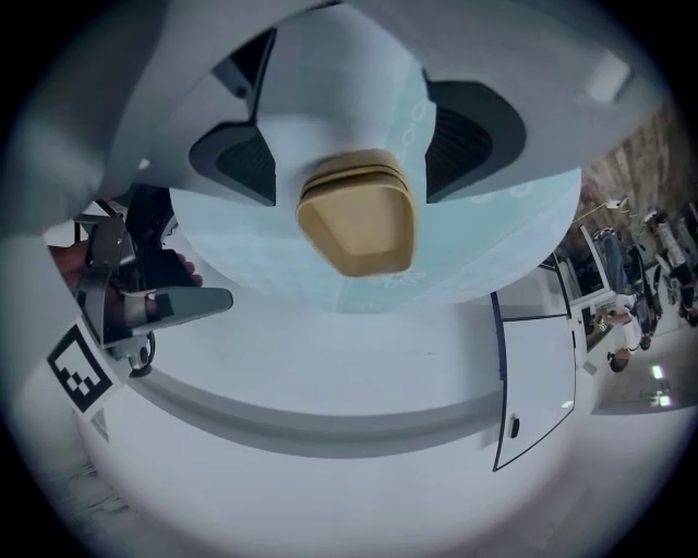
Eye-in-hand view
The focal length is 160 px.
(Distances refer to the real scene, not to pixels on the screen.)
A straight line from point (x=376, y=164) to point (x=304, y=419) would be 107 cm long.
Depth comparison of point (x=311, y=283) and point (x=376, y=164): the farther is point (x=311, y=283).
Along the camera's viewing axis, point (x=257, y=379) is 77 cm out.
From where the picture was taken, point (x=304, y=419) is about 72 cm away.
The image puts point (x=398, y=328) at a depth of 96 cm.
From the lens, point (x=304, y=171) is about 17 cm away.
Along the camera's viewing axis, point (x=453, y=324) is 101 cm out.
